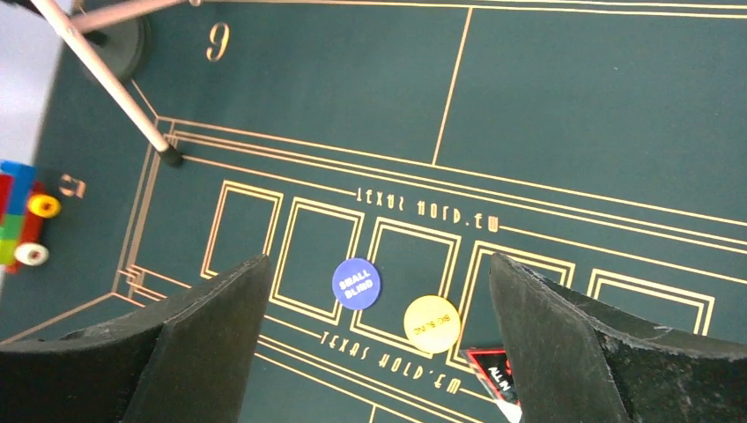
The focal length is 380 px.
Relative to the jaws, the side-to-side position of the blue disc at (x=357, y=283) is 2 cm to the left.
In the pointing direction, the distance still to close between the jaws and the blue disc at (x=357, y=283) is 12 cm.
